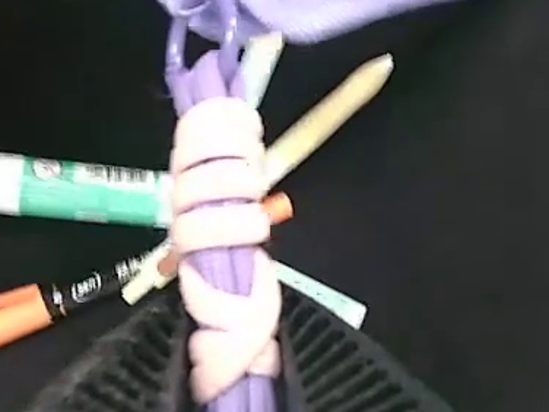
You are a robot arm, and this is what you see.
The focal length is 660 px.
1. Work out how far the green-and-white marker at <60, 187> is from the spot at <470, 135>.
16.7 cm
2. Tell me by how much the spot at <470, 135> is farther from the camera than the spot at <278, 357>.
16.8 cm
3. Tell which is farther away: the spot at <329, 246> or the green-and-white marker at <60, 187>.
The spot at <329, 246>
